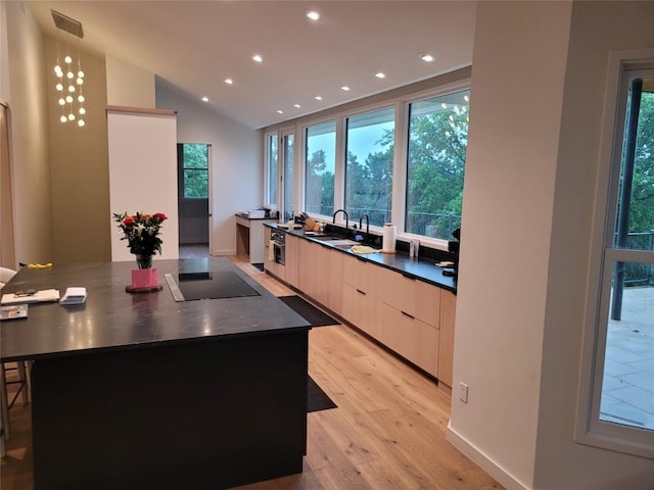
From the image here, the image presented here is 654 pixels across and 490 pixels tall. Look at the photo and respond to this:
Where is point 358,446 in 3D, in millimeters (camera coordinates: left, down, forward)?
(-181, 1169, 2678)

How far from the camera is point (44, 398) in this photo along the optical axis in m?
1.92

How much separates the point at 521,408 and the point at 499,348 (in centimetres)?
29

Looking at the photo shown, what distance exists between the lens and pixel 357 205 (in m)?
5.90

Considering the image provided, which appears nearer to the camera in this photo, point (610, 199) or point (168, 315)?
point (610, 199)

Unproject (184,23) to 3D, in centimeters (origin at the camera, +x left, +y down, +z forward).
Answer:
(139, -216, 450)

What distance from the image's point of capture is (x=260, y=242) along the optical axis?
8250 millimetres

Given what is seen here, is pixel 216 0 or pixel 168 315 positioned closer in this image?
pixel 168 315

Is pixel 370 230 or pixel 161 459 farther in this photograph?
pixel 370 230

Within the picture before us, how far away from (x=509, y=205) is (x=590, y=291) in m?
0.53

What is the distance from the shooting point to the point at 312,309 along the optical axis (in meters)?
5.48

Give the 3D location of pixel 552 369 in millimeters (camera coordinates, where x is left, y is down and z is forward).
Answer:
(-1014, 559, 2080)

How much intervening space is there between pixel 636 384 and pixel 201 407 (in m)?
2.00

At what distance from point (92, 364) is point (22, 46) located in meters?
4.70

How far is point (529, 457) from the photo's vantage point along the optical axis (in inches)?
85.6

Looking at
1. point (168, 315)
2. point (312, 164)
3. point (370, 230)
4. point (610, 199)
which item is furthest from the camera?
point (312, 164)

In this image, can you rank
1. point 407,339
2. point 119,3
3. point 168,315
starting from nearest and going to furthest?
point 168,315
point 407,339
point 119,3

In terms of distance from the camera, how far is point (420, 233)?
467 cm

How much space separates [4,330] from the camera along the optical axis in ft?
6.72

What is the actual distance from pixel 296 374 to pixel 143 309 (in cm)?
88

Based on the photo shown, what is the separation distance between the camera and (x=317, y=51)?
4270 mm

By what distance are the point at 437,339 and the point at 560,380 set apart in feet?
4.18

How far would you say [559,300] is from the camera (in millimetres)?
2039
